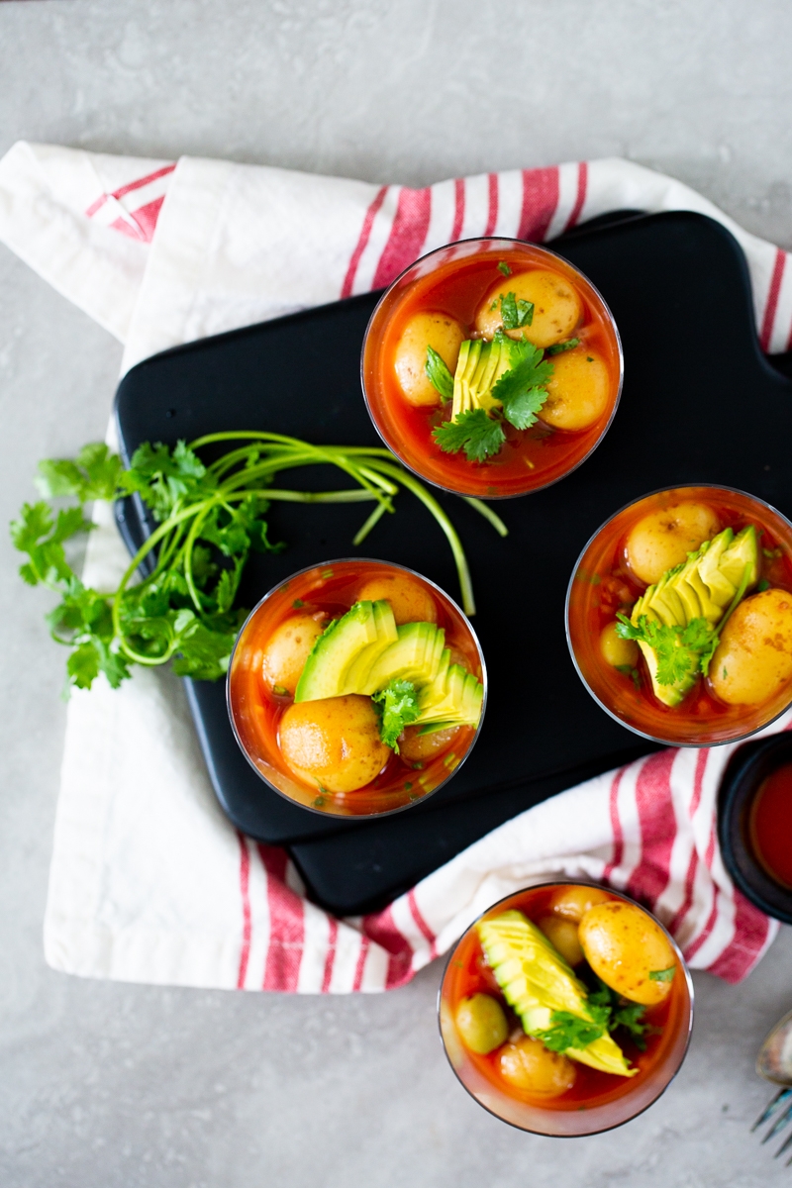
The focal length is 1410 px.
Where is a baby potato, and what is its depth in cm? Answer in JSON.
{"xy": [334, 742], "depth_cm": 44.1}
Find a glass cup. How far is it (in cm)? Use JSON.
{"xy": [460, 302], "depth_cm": 46.6}
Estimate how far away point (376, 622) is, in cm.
44.0
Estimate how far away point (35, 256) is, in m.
0.54
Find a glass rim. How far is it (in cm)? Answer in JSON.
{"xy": [493, 240], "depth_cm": 46.5}
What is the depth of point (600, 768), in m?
0.50
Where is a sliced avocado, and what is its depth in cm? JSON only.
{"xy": [543, 985], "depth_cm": 47.5}
